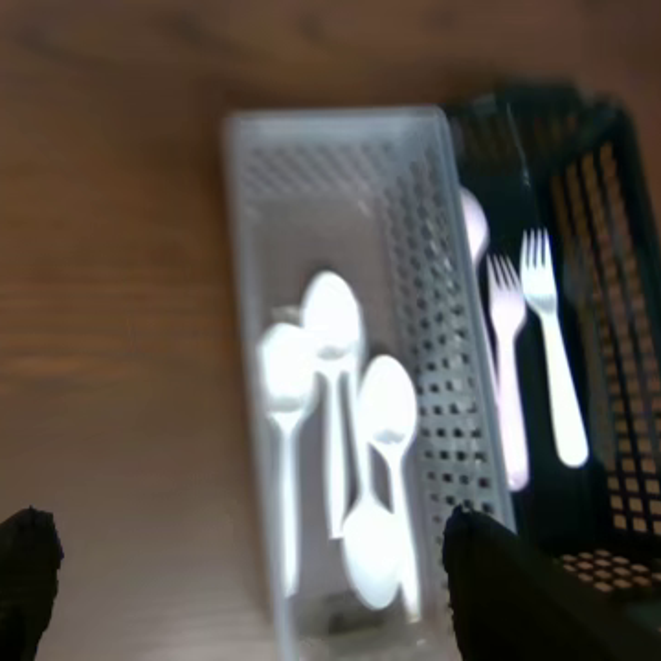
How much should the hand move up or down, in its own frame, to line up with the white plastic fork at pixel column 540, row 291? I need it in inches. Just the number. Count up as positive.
-3.3
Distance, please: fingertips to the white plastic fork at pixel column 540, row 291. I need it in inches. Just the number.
15.0
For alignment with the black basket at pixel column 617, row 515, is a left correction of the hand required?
no
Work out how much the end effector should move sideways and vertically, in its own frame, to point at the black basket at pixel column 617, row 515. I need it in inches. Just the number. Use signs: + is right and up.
[9.4, -7.9]
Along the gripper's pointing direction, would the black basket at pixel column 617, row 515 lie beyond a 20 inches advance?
no
